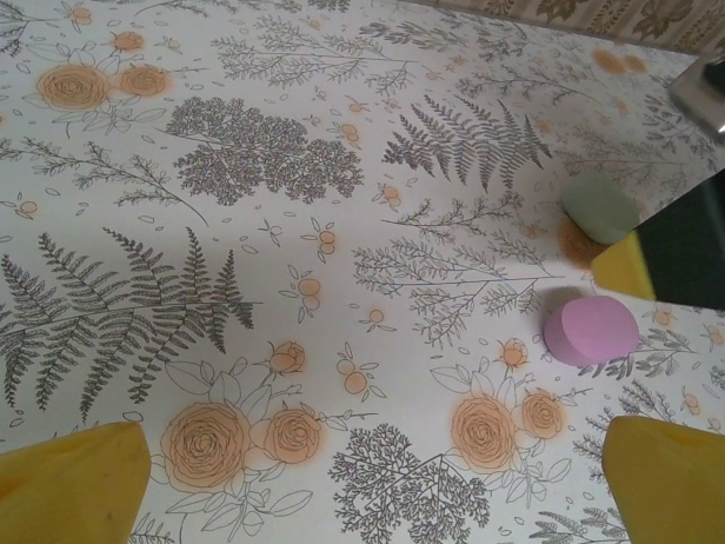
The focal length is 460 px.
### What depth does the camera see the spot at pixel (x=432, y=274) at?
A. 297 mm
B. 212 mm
A

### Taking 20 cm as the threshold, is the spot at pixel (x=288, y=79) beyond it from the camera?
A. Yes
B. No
A

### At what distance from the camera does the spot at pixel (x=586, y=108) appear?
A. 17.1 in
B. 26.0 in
A

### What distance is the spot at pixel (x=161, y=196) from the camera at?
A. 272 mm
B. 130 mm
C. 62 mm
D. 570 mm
A

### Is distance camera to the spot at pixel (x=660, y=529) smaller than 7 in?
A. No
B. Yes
B

